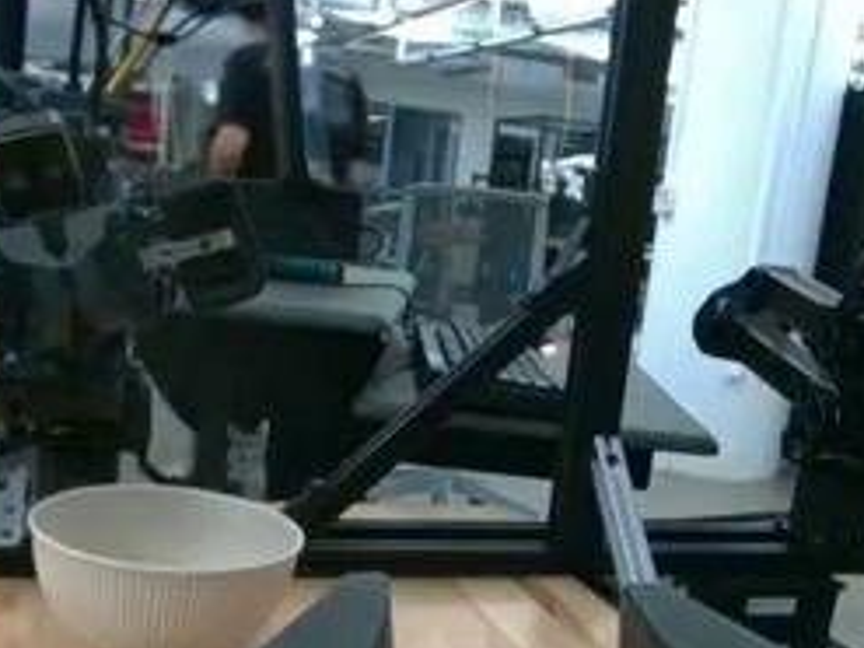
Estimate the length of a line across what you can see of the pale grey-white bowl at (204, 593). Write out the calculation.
True span ≈ 13.2 cm
Edges: (40, 576), (292, 576)
Span in the image = 292 − 40 = 252 px
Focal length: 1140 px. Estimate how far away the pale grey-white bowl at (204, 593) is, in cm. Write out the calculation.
Depth = focal length × true span ÷ span in the image = 1140 × 13.2 ÷ 252 = 59.7 cm
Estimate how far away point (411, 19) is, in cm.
448.6
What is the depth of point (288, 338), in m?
1.15
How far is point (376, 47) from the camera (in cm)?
451.5
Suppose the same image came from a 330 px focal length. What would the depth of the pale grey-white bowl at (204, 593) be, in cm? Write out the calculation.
Depth = focal length × true span ÷ span in the image = 330 × 13.2 ÷ 252 = 17.3 cm
